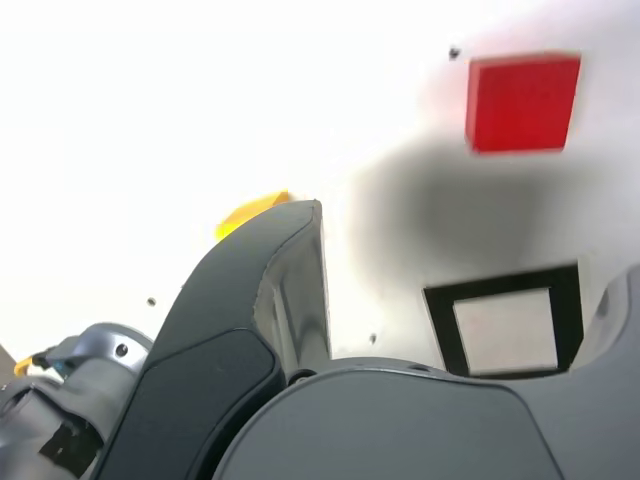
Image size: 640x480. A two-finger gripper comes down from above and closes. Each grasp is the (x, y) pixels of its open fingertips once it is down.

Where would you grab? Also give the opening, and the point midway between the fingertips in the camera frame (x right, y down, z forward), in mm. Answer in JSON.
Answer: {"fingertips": [[445, 102], [579, 93]], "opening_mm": 62, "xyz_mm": [98, -72, 196]}

